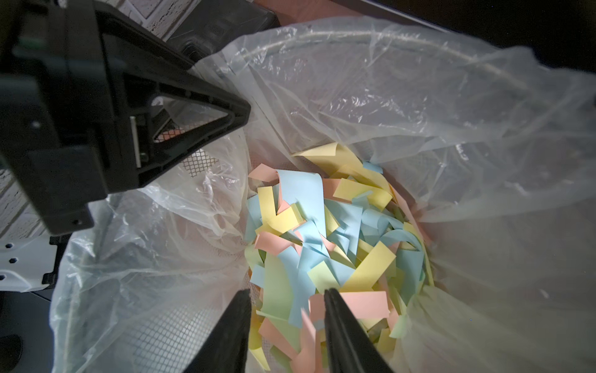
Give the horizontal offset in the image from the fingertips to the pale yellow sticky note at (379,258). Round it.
8 cm right.

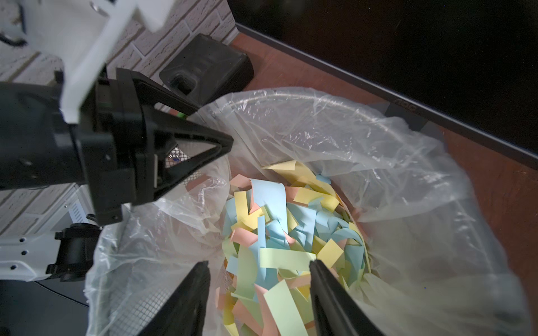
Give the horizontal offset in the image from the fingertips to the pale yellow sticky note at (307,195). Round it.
6 cm right.

